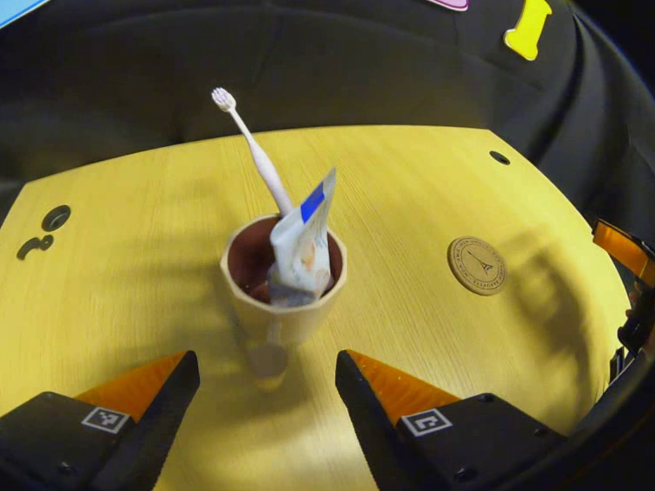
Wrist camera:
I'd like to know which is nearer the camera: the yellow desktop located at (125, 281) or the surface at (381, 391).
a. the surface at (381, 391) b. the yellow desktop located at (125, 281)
a. the surface at (381, 391)
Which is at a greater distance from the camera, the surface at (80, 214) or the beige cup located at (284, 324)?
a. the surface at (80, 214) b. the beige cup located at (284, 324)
a. the surface at (80, 214)
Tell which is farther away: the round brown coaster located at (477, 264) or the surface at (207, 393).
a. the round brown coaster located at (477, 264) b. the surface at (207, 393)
a. the round brown coaster located at (477, 264)
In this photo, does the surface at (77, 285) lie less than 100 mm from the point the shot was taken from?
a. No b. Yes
a. No
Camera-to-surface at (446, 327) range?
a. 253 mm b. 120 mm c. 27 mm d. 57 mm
a. 253 mm
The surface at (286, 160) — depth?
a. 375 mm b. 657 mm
a. 375 mm
